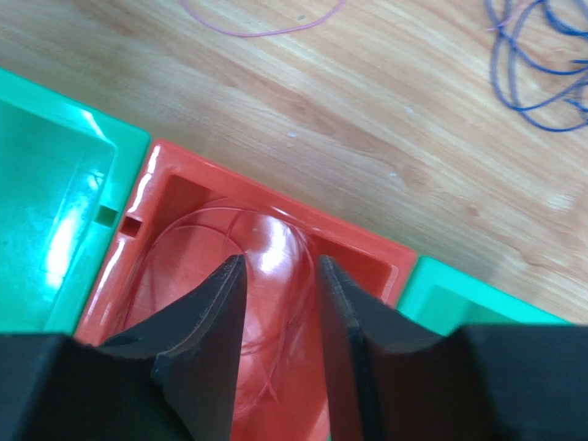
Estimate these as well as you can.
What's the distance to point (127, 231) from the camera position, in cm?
Looks like 14.8 centimeters.

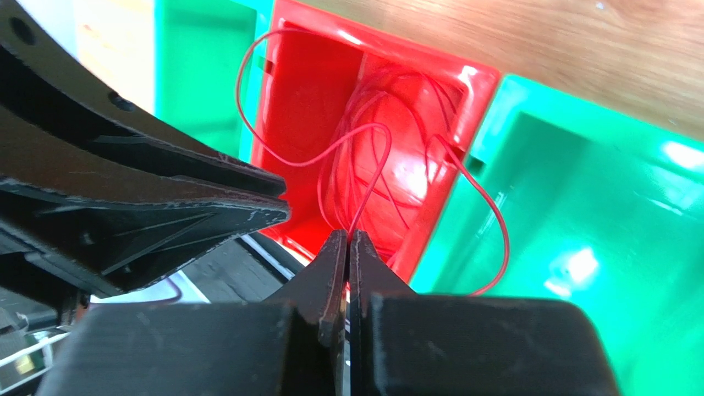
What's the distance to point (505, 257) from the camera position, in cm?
Looks like 21.3 centimeters.

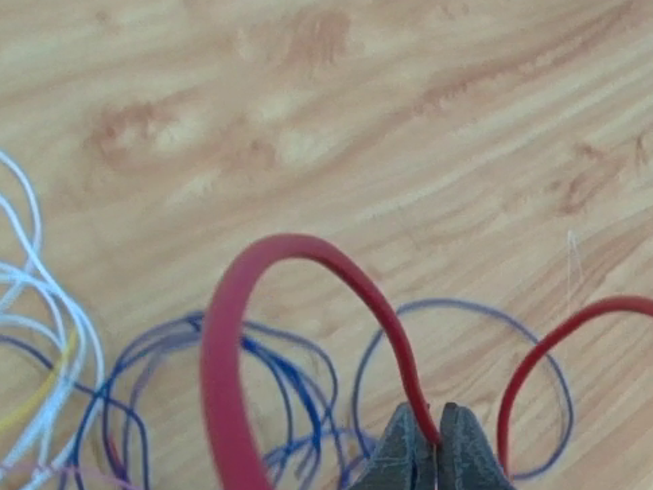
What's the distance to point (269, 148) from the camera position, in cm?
Looks like 42.1 centimeters.

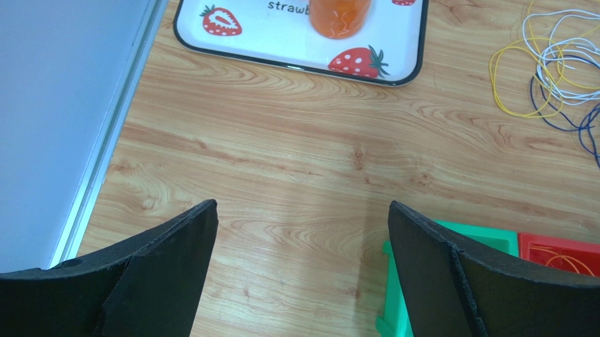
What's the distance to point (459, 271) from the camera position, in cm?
Looks like 8.2 centimeters.

